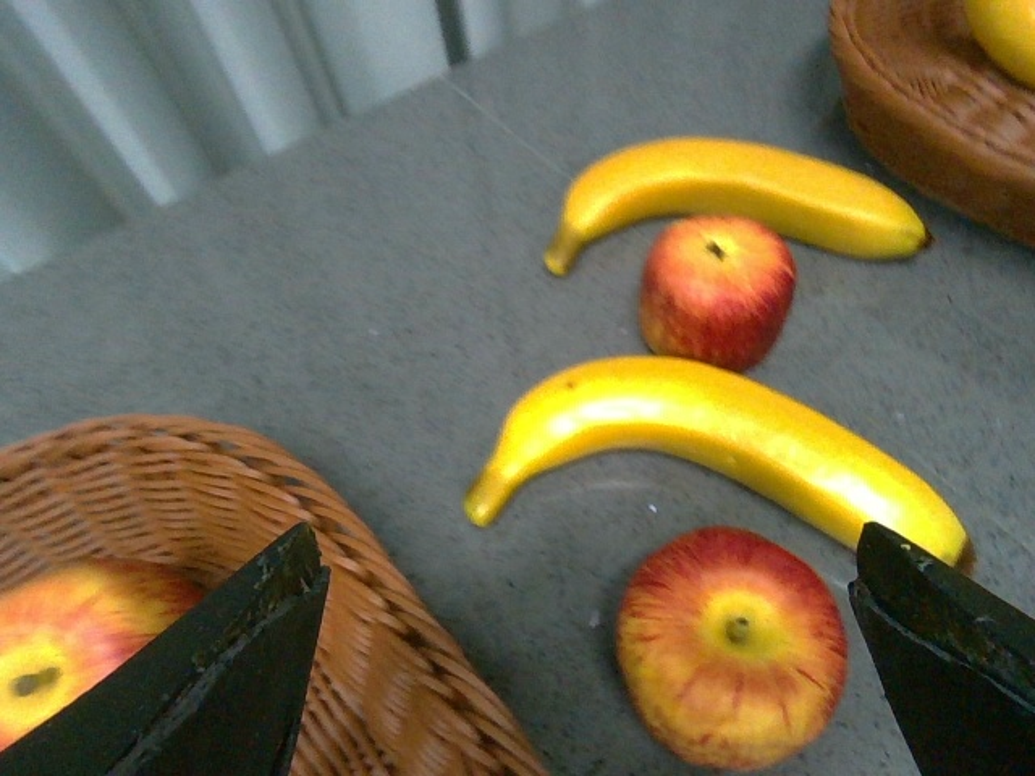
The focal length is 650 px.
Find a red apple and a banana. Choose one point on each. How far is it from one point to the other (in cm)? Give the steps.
Red apple: pixel (81, 618), depth ≈ 18.9 cm
Banana: pixel (684, 408), depth ≈ 26.1 cm
Gap across the image ≈ 20.6 cm
Depth gap = 26.1 − 18.9 = 7.2 cm
Distance = √(gap across the image² + depth gap²) = √(20.6² + 7.2²) = 21.8 cm
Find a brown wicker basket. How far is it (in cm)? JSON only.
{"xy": [191, 493], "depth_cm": 24.6}
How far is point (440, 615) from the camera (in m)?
0.258
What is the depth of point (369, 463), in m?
0.300
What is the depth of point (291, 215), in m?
0.412
